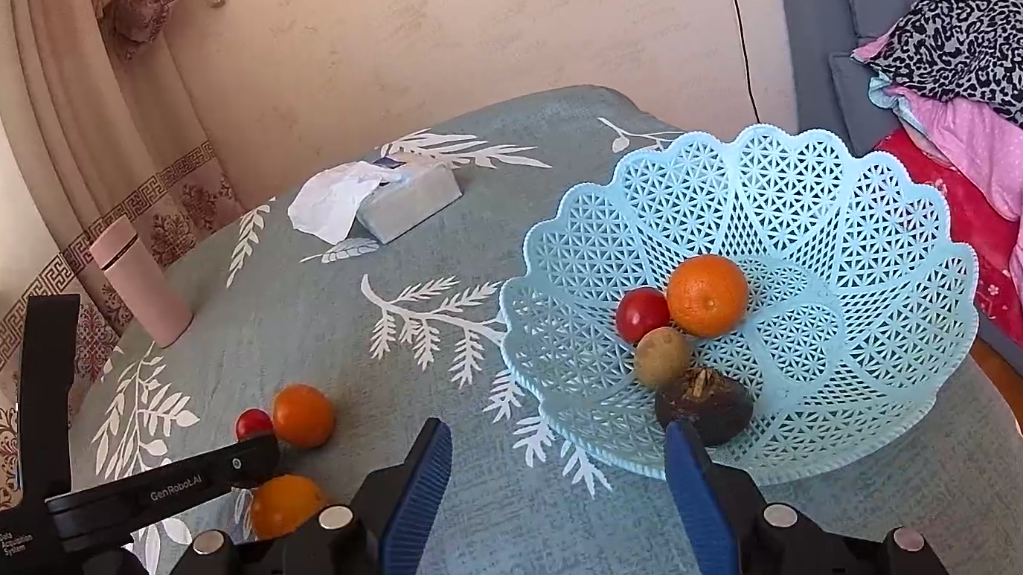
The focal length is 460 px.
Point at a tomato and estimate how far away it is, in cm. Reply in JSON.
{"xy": [643, 311], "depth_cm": 21.8}
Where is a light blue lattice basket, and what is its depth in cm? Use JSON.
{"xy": [858, 324], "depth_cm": 18.8}
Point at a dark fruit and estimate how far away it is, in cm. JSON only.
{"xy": [717, 405], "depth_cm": 16.2}
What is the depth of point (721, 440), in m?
0.163
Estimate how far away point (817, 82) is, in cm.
112.7
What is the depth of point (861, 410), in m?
0.146
